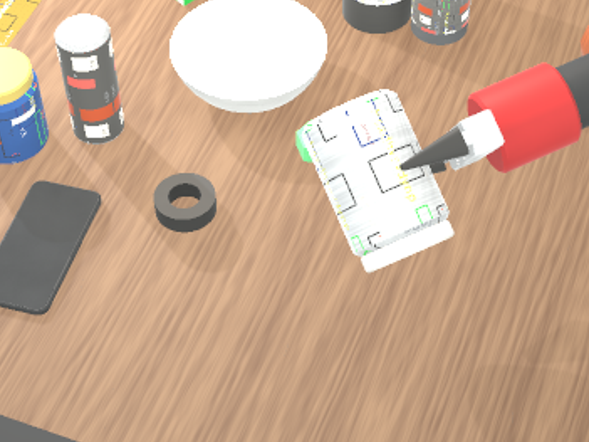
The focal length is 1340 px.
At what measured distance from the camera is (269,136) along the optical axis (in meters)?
1.36

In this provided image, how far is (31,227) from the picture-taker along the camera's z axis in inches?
50.42

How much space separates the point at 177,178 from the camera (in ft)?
4.28

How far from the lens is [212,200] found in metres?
1.28

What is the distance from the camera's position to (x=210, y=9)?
4.653 ft

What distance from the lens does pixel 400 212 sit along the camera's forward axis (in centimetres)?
110.6

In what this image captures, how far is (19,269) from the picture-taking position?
1.25 meters

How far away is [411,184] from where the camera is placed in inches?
43.81
